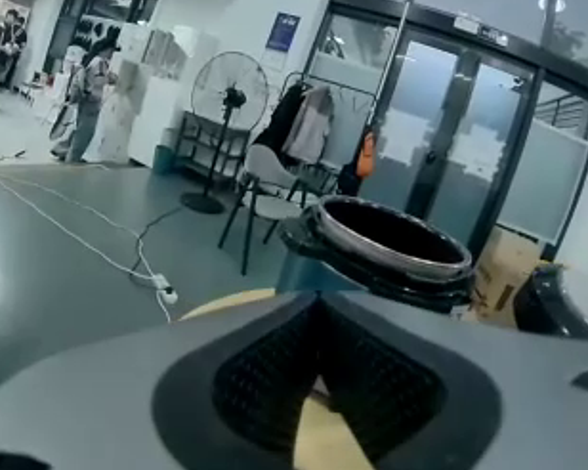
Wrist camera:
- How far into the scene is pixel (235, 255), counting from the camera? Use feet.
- 6.9 ft
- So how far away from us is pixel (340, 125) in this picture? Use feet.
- 9.8 ft
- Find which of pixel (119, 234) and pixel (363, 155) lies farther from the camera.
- pixel (363, 155)
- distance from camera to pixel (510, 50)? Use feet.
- 7.3 ft
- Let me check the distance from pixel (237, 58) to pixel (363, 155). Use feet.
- 5.1 ft
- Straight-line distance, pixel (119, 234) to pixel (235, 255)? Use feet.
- 2.6 ft
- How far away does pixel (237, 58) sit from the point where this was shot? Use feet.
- 7.7 ft
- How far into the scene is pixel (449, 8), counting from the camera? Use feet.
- 7.6 ft
